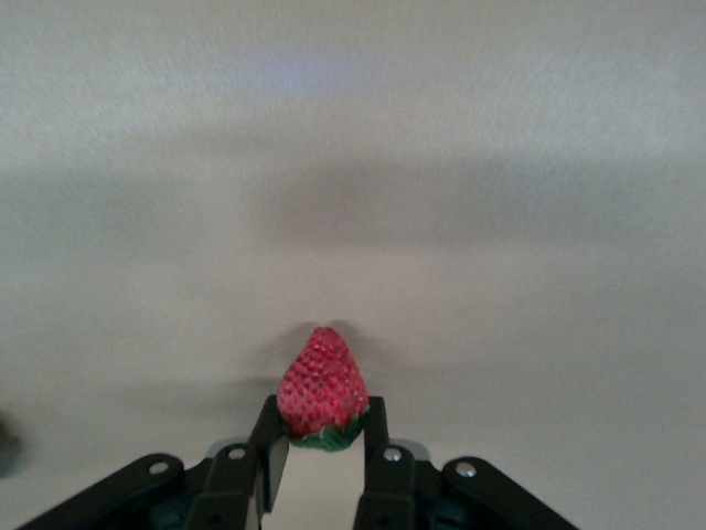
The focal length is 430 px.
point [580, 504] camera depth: 18.7 centimeters
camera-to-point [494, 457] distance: 17.9 centimeters
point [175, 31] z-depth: 13.0 centimeters
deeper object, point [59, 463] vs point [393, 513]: point [59, 463]
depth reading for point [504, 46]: 13.6 centimeters
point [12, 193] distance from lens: 14.0 centimeters
